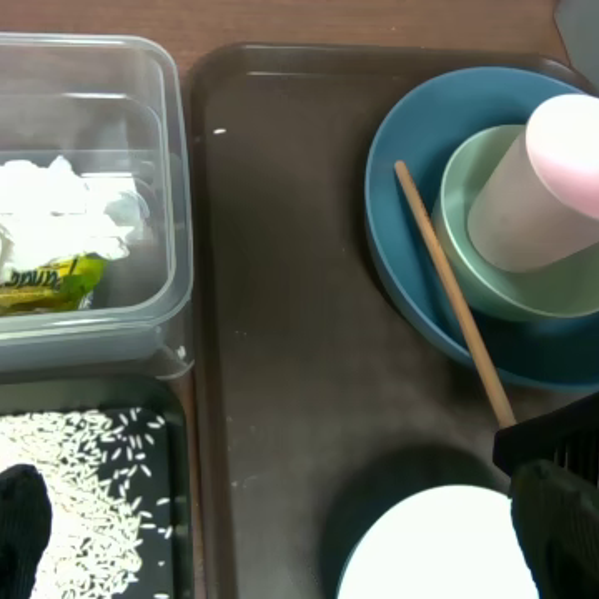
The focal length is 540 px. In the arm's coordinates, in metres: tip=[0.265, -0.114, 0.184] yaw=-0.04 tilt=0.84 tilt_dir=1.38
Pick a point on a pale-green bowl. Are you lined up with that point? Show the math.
Pale-green bowl: at (566, 290)
Where the gripper would land, going straight down: (210, 502)
Offset right in the picture ≈ 0.189 m
Offset up in the picture ≈ 0.112 m
Picture right, in the arm's axes = (cos(yaw), sin(yaw)) = (cos(-0.04), sin(-0.04)) = (0.999, -0.040)
Picture up, in the arm's axes = (-sin(yaw), cos(yaw)) = (0.040, 0.999)
Move = offset right × picture right + offset up × picture up = 0.189 × (0.999, -0.040) + 0.112 × (0.040, 0.999) = (0.193, 0.104) m
New position = tip + move = (0.265, -0.114) + (0.193, 0.104) = (0.458, -0.010) m
Length of the move = √(0.193² + 0.104²) = 0.219 m
Lined up (within 0.02 m)? 0.219 ≥ 0.02, so no
